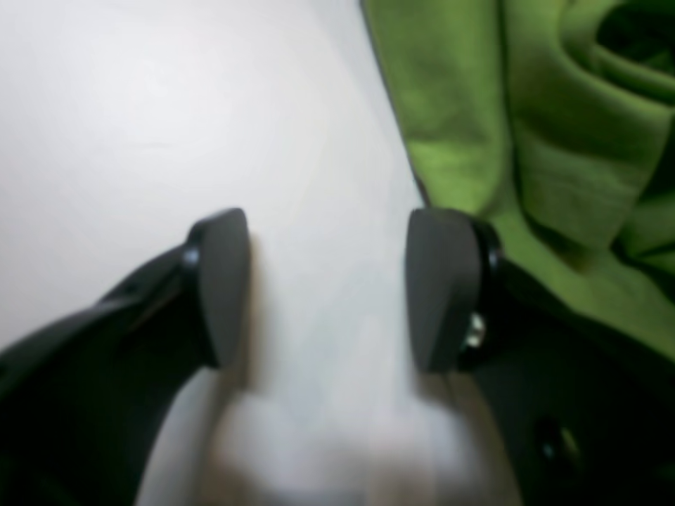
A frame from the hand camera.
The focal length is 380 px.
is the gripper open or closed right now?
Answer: the gripper is open, with a clear gap between its two fingers.
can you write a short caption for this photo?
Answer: a robot gripper reaches over a white surface beside some crumpled green fabric.
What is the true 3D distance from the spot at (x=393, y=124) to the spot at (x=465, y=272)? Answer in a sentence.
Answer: In the real scene, the spot at (x=393, y=124) and the spot at (x=465, y=272) are separated by 75 millimeters, point to point.
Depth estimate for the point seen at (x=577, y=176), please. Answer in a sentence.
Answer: The distance between the lens and the point seen at (x=577, y=176) is 117 millimeters.
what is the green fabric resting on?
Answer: the green fabric is resting on a smooth white surface.
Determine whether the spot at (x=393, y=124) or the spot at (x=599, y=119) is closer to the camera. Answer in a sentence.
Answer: Of the spot at (x=599, y=119) and the spot at (x=393, y=124), the one nearer the lens is the spot at (x=599, y=119).
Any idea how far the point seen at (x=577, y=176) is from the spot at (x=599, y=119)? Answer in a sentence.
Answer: As the crow flies, the point seen at (x=577, y=176) to the spot at (x=599, y=119) is 17 millimeters.
